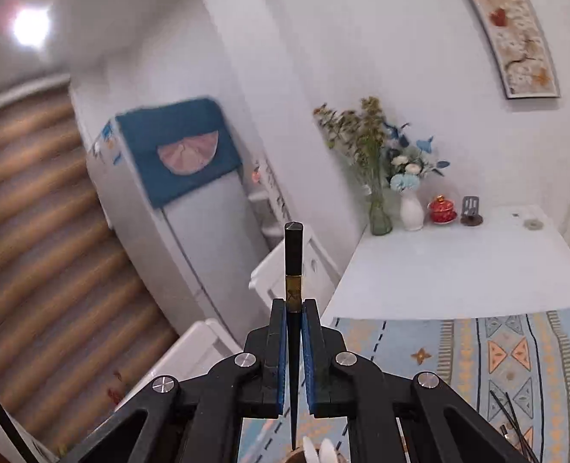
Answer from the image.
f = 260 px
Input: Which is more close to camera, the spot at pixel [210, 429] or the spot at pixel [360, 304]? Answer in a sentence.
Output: The spot at pixel [210, 429] is the nearer one.
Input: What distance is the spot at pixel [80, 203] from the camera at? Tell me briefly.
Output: 117.8 centimeters.
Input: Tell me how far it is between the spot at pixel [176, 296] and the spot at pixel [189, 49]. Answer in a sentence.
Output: The distance is about 130.0 centimeters.
